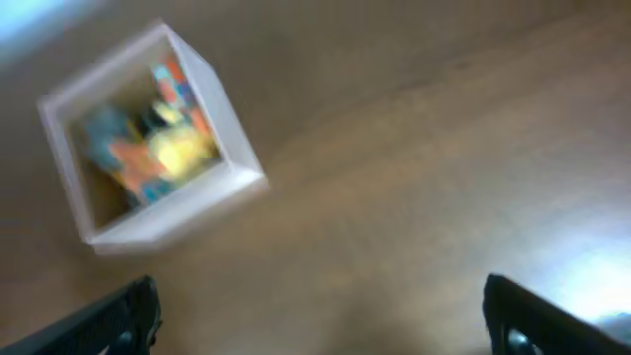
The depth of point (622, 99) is 0.340 metres.
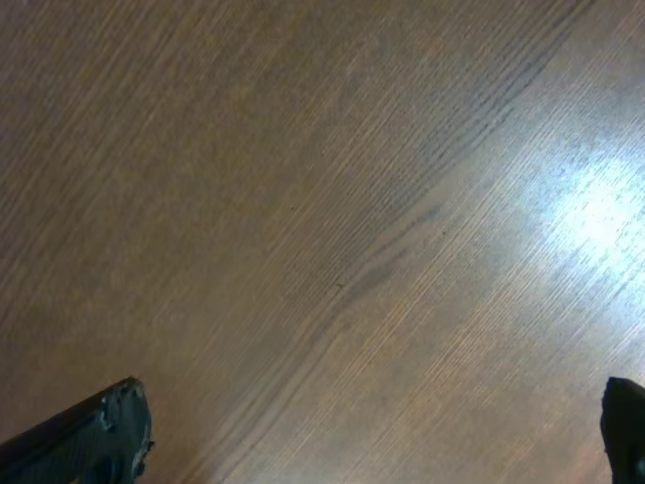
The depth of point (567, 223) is 0.292 metres.
